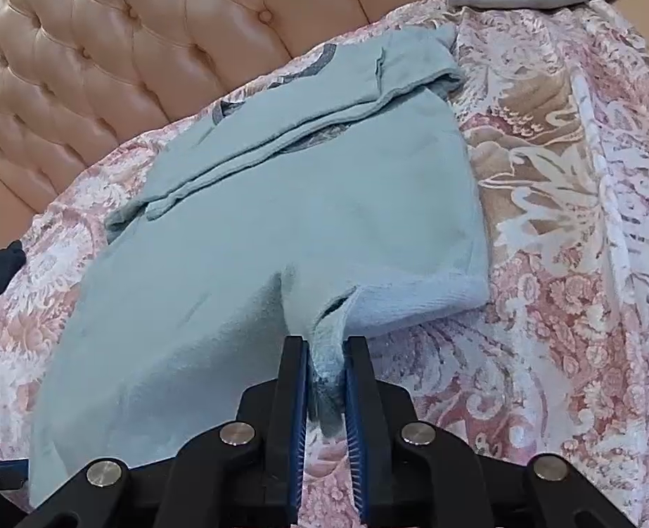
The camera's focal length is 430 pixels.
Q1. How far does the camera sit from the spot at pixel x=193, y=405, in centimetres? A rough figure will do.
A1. About 18 centimetres.

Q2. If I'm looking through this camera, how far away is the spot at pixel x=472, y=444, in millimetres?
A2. About 149 millimetres from the camera.

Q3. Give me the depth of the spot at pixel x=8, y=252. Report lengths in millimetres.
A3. Maybe 611 millimetres.

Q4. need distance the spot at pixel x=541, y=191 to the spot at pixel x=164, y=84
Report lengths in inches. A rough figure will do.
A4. Close to 27 inches.

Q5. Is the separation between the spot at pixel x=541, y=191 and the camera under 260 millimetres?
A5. Yep

